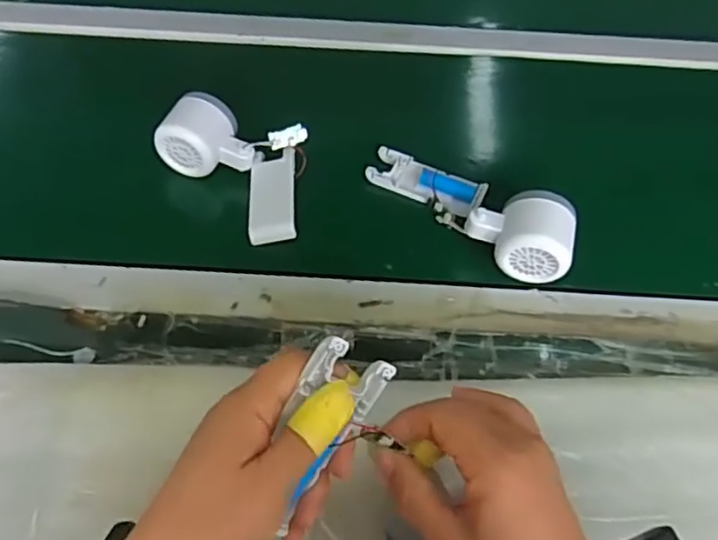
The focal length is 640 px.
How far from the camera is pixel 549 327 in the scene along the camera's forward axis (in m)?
0.502

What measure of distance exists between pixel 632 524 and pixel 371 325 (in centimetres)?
21.6

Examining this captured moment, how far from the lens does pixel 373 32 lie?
2.291ft

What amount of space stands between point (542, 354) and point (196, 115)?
1.135 feet

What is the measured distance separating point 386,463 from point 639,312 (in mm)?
283

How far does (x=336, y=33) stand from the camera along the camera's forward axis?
2.284 ft

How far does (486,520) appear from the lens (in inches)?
11.84

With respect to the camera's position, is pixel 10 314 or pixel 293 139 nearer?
pixel 10 314

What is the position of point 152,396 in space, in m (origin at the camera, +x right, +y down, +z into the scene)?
(-0.142, 0.087, 0.436)

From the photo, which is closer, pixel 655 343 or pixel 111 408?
pixel 111 408

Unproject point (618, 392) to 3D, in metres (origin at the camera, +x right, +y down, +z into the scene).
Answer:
(0.189, 0.089, 0.475)

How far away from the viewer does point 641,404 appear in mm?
470

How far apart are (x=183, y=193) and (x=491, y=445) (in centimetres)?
38.6

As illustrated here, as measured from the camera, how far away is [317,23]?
0.692 metres

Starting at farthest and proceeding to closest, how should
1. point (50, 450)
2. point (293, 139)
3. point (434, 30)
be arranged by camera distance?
point (434, 30)
point (293, 139)
point (50, 450)

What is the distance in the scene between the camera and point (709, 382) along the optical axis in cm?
47.6

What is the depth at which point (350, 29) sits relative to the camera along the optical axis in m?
0.697

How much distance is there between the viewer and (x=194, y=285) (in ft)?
1.646

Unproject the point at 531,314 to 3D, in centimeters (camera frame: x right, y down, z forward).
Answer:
(13.6, 3.5, 51.1)

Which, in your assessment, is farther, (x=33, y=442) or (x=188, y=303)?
(x=188, y=303)

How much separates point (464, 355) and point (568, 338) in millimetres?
81

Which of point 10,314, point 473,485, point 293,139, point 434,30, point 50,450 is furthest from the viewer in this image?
point 434,30

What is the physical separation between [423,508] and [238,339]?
21.4 centimetres
